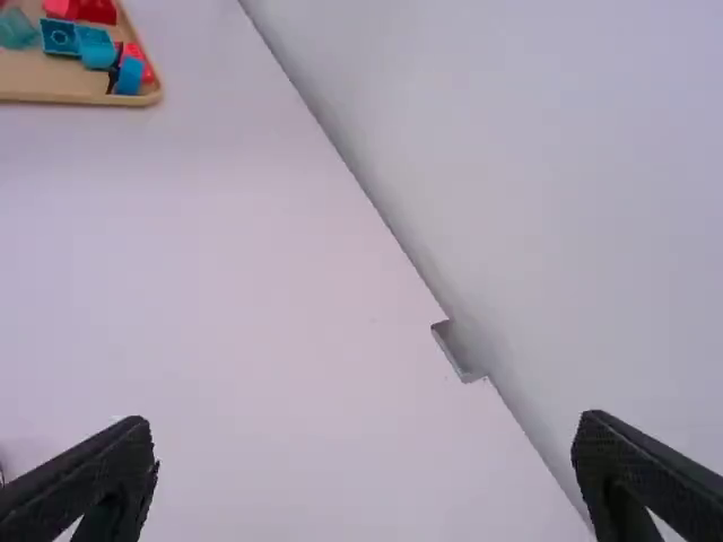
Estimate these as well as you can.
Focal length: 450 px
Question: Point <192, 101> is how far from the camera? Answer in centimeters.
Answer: It's about 51.2 centimeters away.

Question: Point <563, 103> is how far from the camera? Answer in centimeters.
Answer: It's about 35.7 centimeters away.

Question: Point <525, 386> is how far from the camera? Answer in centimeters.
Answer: It's about 41.6 centimeters away.

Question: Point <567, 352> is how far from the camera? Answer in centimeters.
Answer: It's about 38.0 centimeters away.

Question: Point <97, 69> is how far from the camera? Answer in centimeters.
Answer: It's about 47.4 centimeters away.

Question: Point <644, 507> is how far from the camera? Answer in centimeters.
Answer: It's about 7.6 centimeters away.

